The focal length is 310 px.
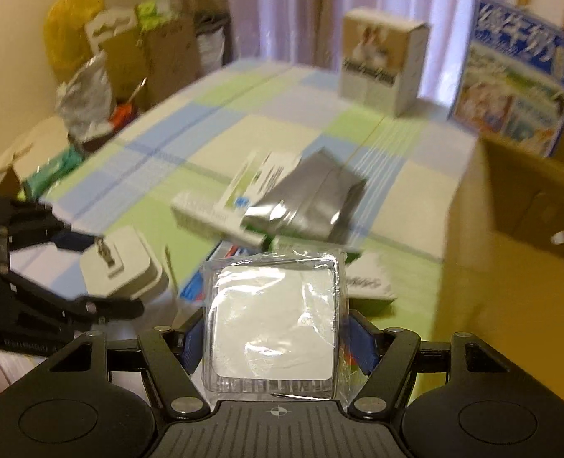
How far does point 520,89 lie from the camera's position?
1.268ft

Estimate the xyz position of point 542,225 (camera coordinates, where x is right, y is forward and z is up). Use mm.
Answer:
(340, 303, 8)

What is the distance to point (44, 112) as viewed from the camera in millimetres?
1258

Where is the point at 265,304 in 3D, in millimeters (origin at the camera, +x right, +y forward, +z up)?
(-7, 128, -31)

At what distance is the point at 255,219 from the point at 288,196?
0.147ft

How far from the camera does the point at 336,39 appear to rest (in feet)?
4.23

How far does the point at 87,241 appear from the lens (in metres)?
0.22

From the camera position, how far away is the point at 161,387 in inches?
2.42

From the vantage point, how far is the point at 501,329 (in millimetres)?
264

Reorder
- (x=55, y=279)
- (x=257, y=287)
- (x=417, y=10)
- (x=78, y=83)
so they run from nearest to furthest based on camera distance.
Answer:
(x=257, y=287)
(x=55, y=279)
(x=78, y=83)
(x=417, y=10)

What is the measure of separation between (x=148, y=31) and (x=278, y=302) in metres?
1.27

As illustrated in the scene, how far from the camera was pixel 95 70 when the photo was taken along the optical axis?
3.069 ft

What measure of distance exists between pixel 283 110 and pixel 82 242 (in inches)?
17.37

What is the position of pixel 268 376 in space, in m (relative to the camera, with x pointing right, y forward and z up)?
(-0.005, 0.114, -0.058)

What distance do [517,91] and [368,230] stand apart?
0.40m

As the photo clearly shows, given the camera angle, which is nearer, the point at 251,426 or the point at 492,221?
the point at 251,426

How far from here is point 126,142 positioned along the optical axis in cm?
51.3

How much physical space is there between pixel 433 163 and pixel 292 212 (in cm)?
28.4

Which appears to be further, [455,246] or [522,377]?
[455,246]

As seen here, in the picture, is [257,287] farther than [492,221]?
No

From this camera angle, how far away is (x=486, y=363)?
6.9 cm

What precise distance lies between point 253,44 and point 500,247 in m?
1.61

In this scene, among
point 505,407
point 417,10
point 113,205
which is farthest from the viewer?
point 417,10
